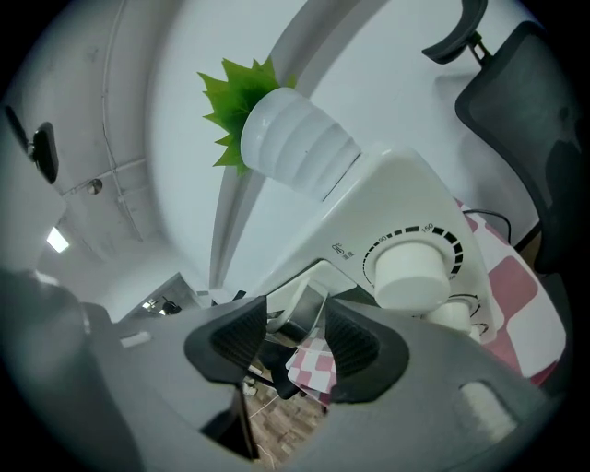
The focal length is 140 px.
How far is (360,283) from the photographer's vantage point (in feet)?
0.268

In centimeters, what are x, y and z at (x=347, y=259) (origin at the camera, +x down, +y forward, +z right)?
(1.5, 7.5, 3.0)

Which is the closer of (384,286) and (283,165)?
(384,286)

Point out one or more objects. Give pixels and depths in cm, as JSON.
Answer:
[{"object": "white dial", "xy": [415, 262], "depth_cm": 4.7}]

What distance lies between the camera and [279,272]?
12.7cm

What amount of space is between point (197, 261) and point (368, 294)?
81.27 inches

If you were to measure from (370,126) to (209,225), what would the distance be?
3.726 feet

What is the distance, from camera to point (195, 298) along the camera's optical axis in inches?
140.82

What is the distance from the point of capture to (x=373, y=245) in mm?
62

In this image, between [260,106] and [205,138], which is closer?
[260,106]

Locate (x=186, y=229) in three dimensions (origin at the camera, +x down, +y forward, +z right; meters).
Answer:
(-0.042, 1.291, -1.169)

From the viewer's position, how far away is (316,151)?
0.108m

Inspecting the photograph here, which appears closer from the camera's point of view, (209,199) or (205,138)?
(205,138)

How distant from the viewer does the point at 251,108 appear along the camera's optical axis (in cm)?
11.0

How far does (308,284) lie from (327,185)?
0.090 meters

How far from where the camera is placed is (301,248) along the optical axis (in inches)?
3.44

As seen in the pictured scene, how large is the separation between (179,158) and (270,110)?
1.164 metres

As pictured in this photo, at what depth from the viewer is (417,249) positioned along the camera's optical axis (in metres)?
0.048
